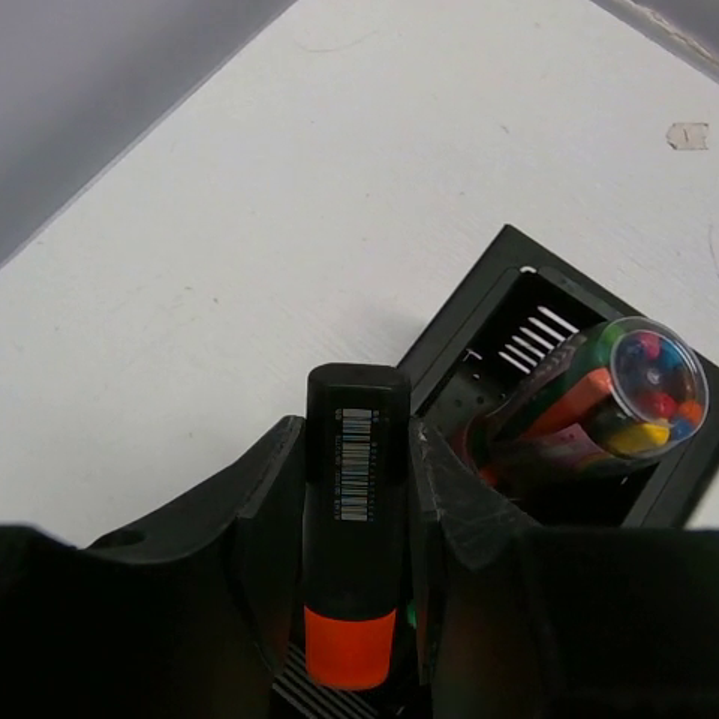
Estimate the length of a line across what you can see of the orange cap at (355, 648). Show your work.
Physical size ≈ 2.3 cm
Opposite edges: (306, 647), (390, 650)
Size in pixels = √((390 - 306)² + (650 - 647)²) = 84 px
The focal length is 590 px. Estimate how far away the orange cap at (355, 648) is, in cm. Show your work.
Depth = focal length × physical size / size in pixels = 590 × 2.3 / 84 = 16.2 cm
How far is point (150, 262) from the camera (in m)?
0.348
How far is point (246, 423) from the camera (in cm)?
32.5
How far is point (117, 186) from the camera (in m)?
0.361
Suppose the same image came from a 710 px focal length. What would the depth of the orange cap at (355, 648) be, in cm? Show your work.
Depth = focal length × physical size / size in pixels = 710 × 2.3 / 84 = 19.4 cm
